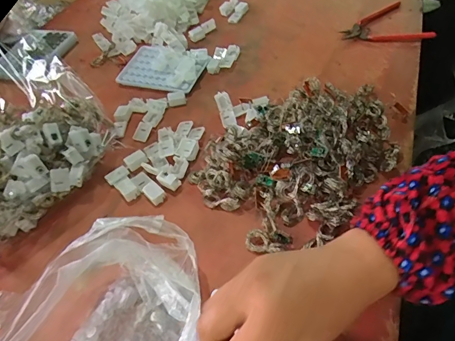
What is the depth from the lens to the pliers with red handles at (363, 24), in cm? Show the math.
Opposite edges: (340, 32), (435, 33)
Real span across the view ≈ 16.4 cm
Span in the image = √((435 − 340)² + (33 − 32)²) = 95 px
Focal length ≈ 370 px
Depth = focal length × real span / span in the image = 370 × 16.4 / 95 = 63.9 cm
